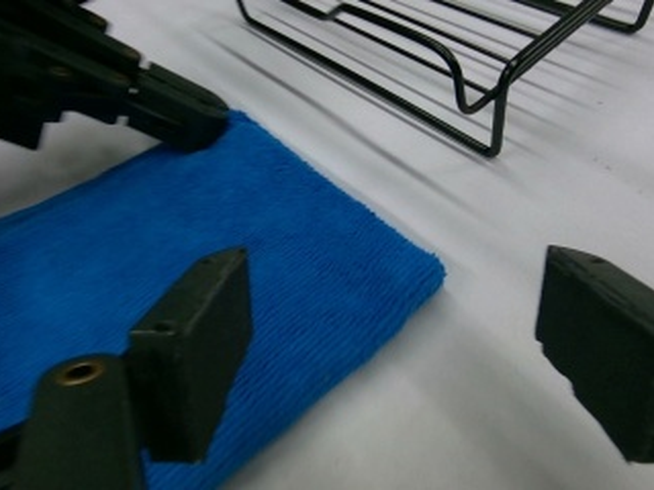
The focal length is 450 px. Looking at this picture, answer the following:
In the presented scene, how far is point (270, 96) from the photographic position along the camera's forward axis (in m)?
0.239

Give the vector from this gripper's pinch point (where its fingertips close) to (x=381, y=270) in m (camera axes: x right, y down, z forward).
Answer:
(0.003, 0.002, 0.040)

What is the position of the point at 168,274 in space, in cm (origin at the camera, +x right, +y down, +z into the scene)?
(-6.0, 1.1, 17.3)

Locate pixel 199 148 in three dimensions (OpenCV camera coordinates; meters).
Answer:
(-0.059, -0.045, 0.210)

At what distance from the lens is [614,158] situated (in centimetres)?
16.8

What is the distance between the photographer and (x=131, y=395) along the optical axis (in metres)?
0.064

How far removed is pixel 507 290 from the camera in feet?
0.485

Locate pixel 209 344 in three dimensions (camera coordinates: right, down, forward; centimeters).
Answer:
(-2.0, 1.7, 7.6)

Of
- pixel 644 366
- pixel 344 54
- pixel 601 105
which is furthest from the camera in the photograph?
pixel 344 54

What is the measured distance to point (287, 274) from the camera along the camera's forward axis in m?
0.160

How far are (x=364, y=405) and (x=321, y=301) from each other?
0.119 feet

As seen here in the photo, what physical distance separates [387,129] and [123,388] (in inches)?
6.72

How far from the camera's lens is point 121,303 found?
0.557ft

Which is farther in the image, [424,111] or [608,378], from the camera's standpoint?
[424,111]

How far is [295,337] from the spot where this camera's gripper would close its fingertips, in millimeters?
48

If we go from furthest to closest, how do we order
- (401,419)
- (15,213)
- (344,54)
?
(344,54), (15,213), (401,419)

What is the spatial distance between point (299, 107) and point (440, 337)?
5.58 inches

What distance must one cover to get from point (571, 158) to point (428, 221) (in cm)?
6.5

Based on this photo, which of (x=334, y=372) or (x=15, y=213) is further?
(x=15, y=213)

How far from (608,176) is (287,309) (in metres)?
0.132

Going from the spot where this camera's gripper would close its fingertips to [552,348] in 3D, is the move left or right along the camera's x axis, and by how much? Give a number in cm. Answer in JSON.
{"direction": "right", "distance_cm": 3.2}

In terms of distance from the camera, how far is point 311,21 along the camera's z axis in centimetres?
27.5

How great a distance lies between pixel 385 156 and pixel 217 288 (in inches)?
5.24

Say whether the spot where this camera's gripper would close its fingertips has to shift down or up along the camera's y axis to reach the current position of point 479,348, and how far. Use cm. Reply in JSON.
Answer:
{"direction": "down", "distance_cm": 2.7}

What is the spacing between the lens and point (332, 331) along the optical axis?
14.4 centimetres

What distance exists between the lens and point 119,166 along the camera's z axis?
219 millimetres

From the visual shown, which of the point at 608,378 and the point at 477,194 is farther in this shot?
the point at 477,194
